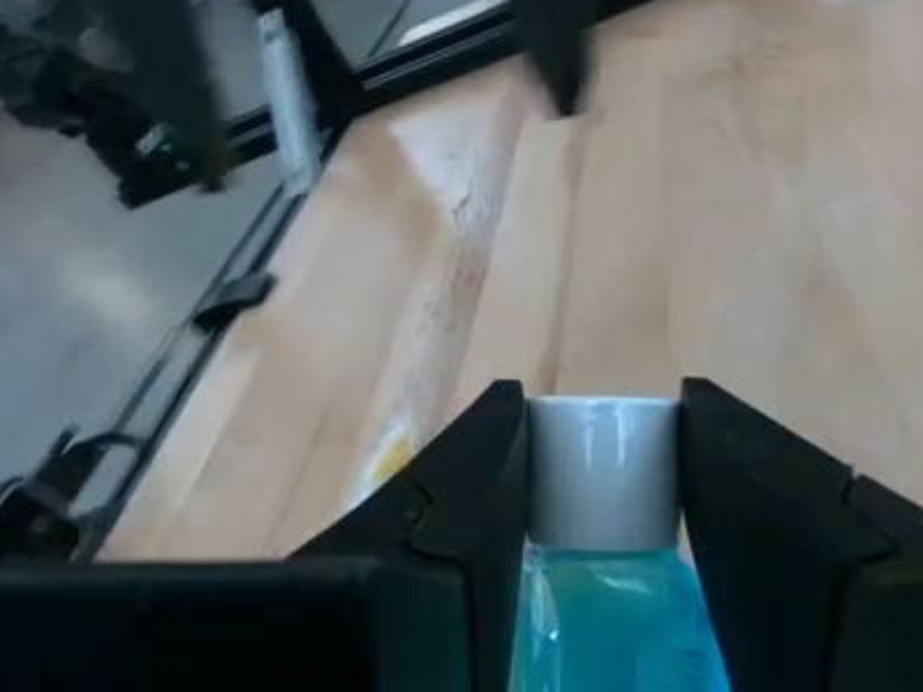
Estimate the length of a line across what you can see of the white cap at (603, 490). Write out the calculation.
Real size ≈ 1.9 cm
Edge pixels: (603, 396), (603, 551)
Size in pixels = 551 - 396 = 155 px
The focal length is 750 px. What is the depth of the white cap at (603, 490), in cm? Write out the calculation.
Depth = focal length · real size / size in pixels = 750 · 1.9 / 155 = 9.2 cm
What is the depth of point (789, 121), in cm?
35.9
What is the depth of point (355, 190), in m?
0.532
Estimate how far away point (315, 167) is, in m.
0.583
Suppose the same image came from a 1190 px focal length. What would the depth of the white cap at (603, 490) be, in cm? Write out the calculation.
Depth = focal length · real size / size in pixels = 1190 · 1.9 / 155 = 14.6 cm
